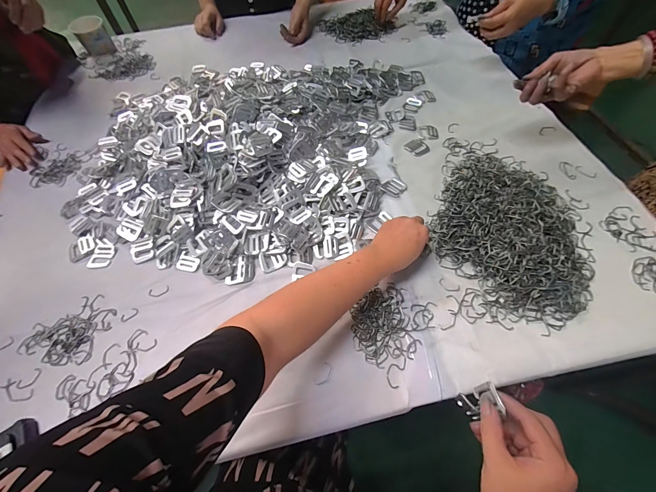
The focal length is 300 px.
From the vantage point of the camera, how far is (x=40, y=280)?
0.531 m

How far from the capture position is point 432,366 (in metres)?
0.427

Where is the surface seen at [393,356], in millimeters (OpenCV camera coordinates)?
(93, 158, 434)

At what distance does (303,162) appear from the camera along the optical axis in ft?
1.886

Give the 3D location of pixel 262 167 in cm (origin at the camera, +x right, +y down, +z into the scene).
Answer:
(-12.1, -14.7, 56.5)

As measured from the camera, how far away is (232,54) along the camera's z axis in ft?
3.130

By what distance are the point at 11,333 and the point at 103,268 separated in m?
0.155

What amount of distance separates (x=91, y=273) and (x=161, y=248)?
0.410ft

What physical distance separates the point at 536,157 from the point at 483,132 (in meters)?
0.119

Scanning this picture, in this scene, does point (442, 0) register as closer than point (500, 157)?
No

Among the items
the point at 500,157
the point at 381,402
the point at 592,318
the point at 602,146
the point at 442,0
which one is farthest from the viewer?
the point at 602,146

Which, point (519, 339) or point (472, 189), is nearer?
point (519, 339)

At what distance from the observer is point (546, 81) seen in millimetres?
529

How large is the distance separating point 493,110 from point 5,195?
3.607 ft

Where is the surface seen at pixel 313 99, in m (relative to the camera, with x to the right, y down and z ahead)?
(-0.033, -0.336, 0.698)

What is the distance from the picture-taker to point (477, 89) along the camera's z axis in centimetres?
75.9

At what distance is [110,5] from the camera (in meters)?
1.610

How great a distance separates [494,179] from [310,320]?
17.36 inches

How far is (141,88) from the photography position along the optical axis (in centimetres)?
88.6

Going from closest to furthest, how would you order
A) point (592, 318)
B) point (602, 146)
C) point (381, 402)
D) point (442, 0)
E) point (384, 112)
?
point (381, 402), point (592, 318), point (384, 112), point (442, 0), point (602, 146)

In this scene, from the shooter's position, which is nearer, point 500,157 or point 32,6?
point 500,157

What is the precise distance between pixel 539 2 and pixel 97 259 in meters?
1.046

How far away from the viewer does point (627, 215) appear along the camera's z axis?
53.8cm
